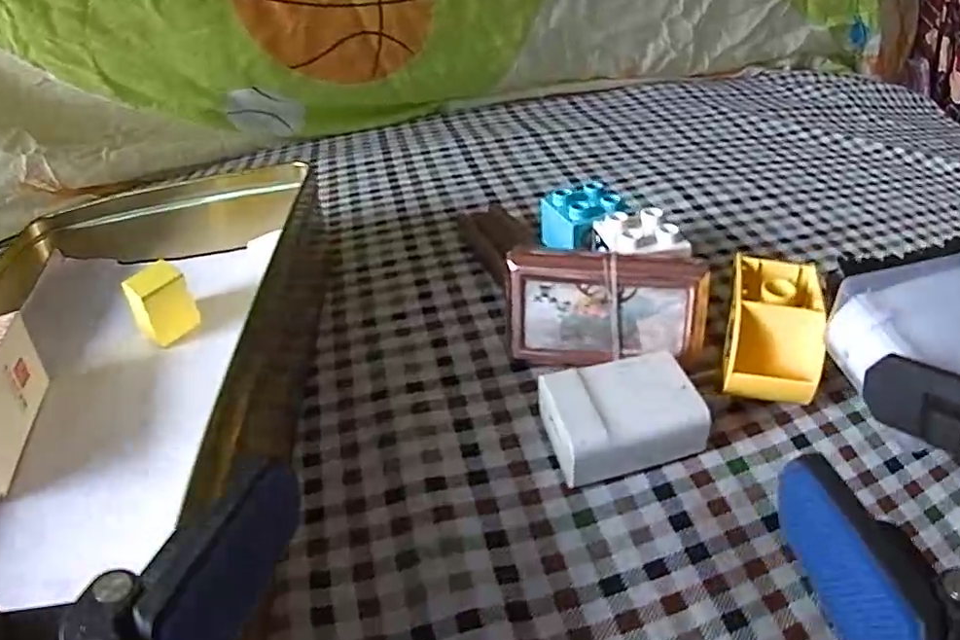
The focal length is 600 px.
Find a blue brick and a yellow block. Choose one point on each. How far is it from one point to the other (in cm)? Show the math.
Blue brick: pixel (574, 209), depth ≈ 25.0 cm
Yellow block: pixel (160, 302), depth ≈ 22.8 cm
Offset in the image plane ≈ 18.8 cm
Depth offset = 25.0 - 22.8 = 2.2 cm
Total distance = sqrt(offset in the image plane^2 + depth offset^2) = sqrt(18.8^2 + 2.2^2) = 18.9 cm
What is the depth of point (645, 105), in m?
0.495
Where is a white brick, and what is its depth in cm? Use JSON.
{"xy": [640, 231], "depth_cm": 23.6}
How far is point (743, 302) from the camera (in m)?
0.190
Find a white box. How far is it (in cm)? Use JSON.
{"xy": [622, 417], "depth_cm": 17.8}
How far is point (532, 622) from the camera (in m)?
0.141
